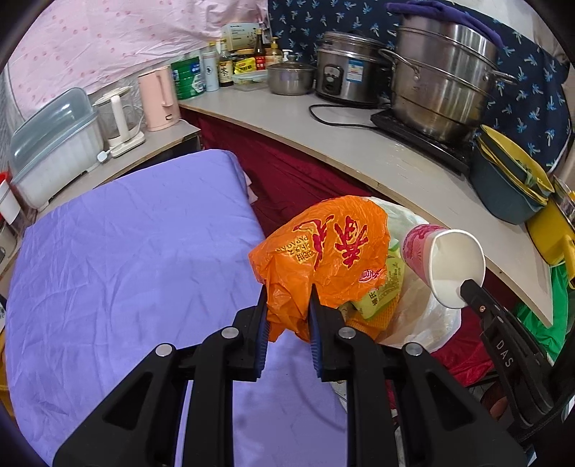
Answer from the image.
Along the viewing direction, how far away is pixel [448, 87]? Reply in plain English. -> I'd say 302mm.
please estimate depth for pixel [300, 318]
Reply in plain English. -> Close to 100mm.
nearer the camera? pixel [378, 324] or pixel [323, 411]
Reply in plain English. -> Pixel [323, 411] sits closer.
